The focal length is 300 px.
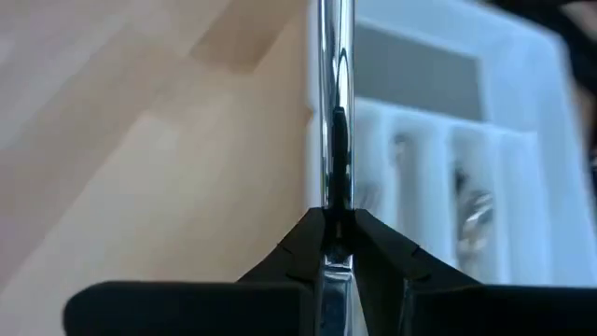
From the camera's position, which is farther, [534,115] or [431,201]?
[534,115]

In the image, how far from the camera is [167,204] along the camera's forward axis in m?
0.21

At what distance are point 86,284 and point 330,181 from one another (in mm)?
180

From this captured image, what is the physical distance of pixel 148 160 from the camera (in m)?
0.21

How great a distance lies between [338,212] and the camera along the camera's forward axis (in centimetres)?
9.7

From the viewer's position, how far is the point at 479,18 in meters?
0.31

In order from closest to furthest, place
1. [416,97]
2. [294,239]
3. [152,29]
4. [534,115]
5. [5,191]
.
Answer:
[294,239]
[5,191]
[152,29]
[416,97]
[534,115]

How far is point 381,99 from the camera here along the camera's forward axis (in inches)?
11.44

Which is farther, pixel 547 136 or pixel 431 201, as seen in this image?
pixel 547 136

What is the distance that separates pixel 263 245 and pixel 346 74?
16.8cm

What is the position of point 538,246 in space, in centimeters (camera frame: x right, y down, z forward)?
(23.1, 7.4, 29.1)

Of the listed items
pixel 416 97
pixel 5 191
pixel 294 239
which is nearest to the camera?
pixel 294 239

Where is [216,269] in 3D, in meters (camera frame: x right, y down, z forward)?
(-0.060, 0.069, 0.213)

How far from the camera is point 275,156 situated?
0.24 meters

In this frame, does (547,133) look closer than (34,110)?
No

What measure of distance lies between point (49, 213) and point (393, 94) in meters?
0.29

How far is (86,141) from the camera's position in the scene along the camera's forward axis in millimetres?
198

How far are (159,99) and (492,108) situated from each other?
345mm

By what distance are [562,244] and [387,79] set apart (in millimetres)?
258

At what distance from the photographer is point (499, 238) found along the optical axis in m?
0.27

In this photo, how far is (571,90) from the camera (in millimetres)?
427

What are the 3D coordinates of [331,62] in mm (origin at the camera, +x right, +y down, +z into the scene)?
(9, -32, 89)

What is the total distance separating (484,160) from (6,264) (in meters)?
0.37
